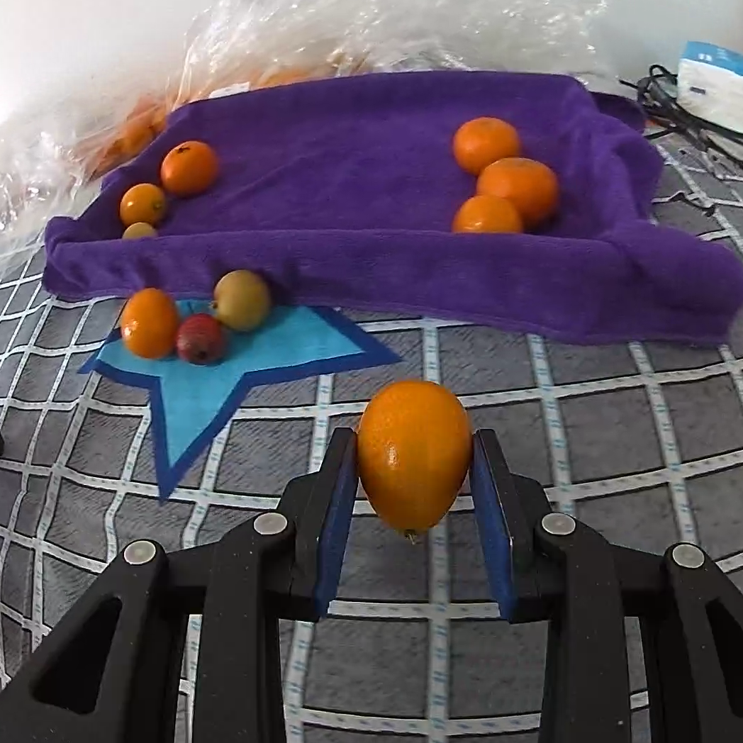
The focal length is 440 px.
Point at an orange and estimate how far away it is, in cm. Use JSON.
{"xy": [415, 434], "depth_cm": 10.0}
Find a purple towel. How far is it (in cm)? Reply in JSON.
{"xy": [340, 188], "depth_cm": 25.1}
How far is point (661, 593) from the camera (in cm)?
5.8
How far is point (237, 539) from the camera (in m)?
0.068
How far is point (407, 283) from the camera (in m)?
0.177
